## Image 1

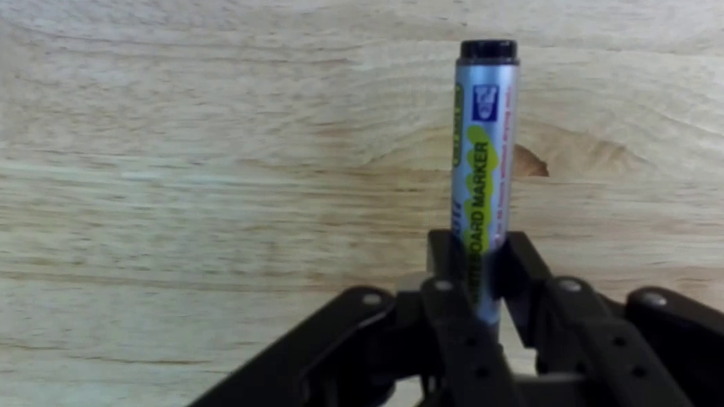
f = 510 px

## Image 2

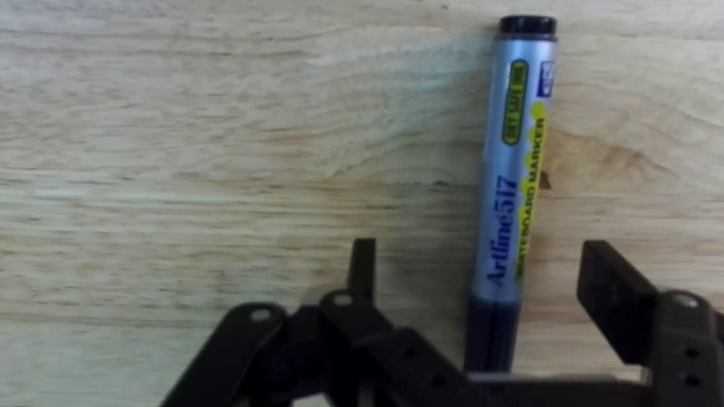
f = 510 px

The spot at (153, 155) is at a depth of 175 mm.
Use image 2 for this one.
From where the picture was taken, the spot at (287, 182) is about 175 mm away.
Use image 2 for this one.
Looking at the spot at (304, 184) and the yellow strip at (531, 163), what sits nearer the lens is the yellow strip at (531, 163).
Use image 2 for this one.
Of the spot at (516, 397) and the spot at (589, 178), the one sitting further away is the spot at (589, 178).
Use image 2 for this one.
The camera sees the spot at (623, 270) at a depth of 134 mm.
